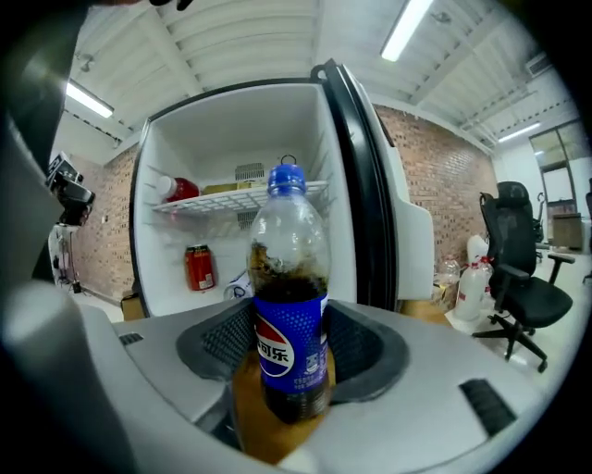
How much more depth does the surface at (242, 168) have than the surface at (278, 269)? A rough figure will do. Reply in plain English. Depth difference is 0.32 m.
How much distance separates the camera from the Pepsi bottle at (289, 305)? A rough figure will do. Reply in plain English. Maybe 0.08 m.
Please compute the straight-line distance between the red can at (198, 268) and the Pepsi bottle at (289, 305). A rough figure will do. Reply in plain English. It's about 0.33 m.
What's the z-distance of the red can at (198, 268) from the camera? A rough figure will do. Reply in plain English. I'd estimate 0.30 m.
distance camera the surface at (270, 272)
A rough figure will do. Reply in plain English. Estimated at 0.08 m.
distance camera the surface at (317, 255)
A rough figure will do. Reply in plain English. Roughly 0.08 m.
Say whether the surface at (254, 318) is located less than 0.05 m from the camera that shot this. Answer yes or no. no
